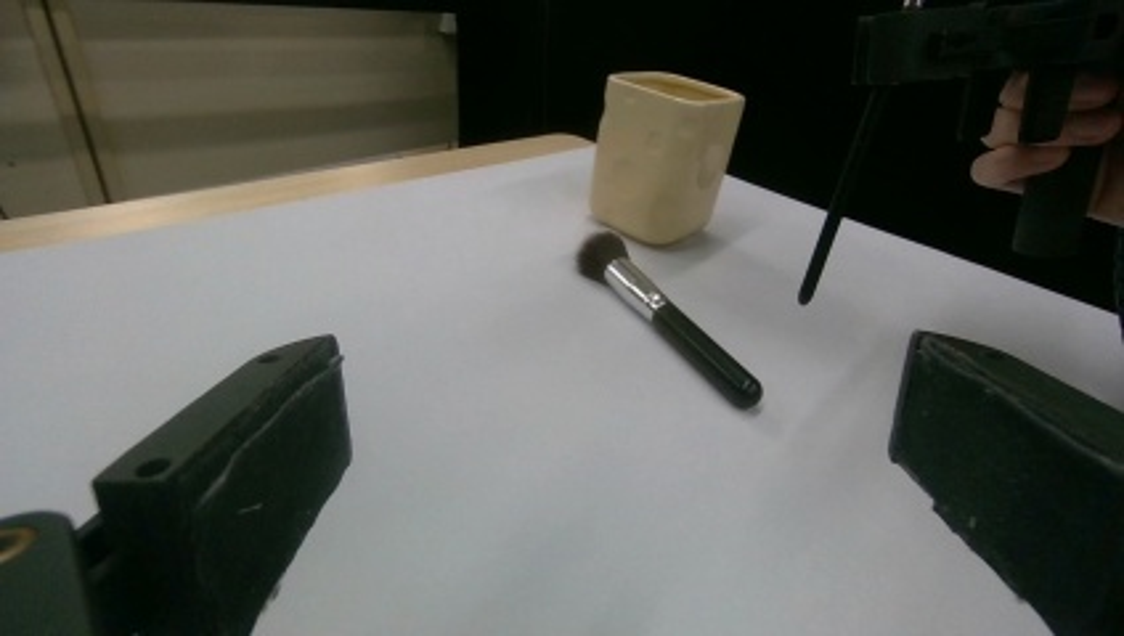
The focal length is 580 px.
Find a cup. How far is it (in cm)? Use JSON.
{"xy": [672, 115], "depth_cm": 37.9}
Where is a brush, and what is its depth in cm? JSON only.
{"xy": [605, 266], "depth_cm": 36.9}
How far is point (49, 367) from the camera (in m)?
0.25
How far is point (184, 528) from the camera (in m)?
0.06
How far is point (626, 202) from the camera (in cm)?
42.5
